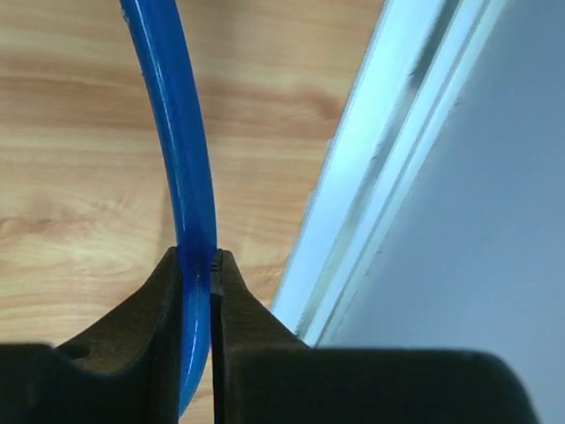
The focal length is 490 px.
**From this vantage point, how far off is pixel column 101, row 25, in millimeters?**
~129mm

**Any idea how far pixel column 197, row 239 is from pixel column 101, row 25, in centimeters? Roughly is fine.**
~7cm

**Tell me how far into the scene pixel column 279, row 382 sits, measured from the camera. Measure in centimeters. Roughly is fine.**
~3cm

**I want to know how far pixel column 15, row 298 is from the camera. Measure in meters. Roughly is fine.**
~0.18m

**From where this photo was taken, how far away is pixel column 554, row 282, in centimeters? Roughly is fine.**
~21cm

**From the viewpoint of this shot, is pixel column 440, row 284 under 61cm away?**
yep

